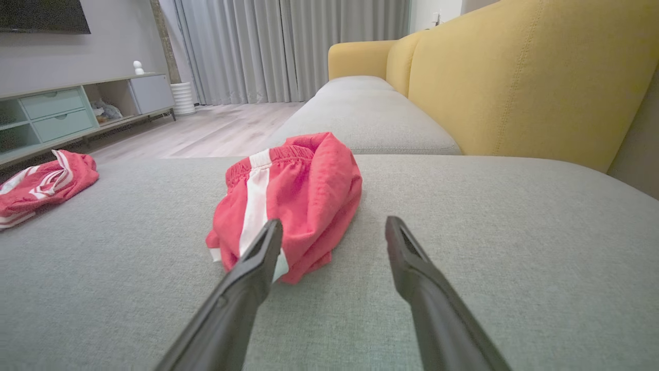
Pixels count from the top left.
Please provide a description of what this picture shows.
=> A gripper with two dark fingers is positioned before a crumpled red and white garment on a grey-seated sofa with a yellow backrest, with another red and white cloth item to the left and a cabinet, a plant pot and grey curtains in the background.
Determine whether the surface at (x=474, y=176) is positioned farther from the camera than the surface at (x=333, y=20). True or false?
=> False
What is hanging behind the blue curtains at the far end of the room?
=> The curtains are grey rather than blue, and what is behind them cannot be seen.
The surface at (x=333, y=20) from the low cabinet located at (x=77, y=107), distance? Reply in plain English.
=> The surface at (x=333, y=20) and the low cabinet located at (x=77, y=107) sit about 2.929 meters from each other.
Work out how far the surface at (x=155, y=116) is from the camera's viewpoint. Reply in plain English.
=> Along the camera's viewing axis, the surface at (x=155, y=116) is 3.080 meters out.
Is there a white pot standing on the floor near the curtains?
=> Yes, there is.
